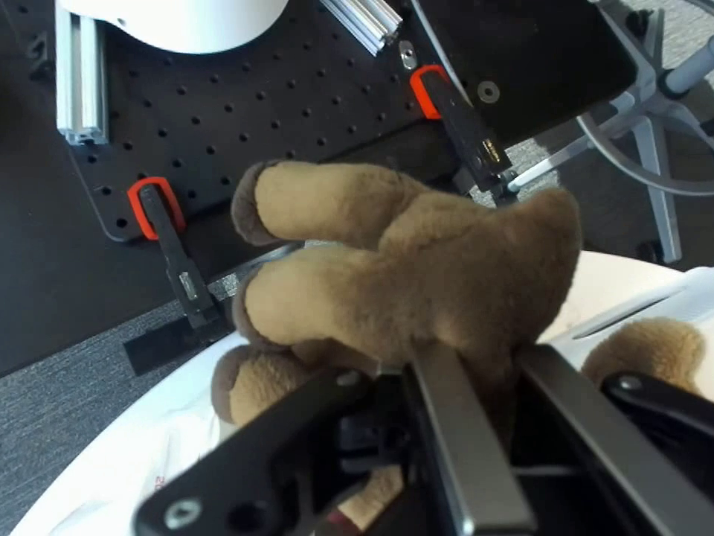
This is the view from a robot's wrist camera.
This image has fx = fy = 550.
Query: How far would I have to move to get from the surface at (703, 210) to the surface at (343, 82) in a straight line in cm? Number only.
Result: 140.2
Query: From the camera, how far is the surface at (625, 398) in cm? Number only.
Result: 11.8
Query: Along the viewing direction, how far away is the surface at (388, 281) in cm? Number only.
Result: 12.4
Query: Seen from the camera, which is farther off, the surface at (712, 225) or the surface at (343, 82)?
Result: surface at (712, 225)
Query: Can you estimate how far the surface at (22, 94) is from the surface at (59, 435) in cm? Number only.
Result: 98.2
Query: i need the depth for the surface at (59, 435)
I need it in cm. Number only.
Result: 115.5
Query: i need the depth for the surface at (703, 210)
I need it in cm. Number only.
Result: 146.9
Query: how far away is the surface at (22, 94) from the camera in this shot
I need it in cm. Number only.
Result: 39.2
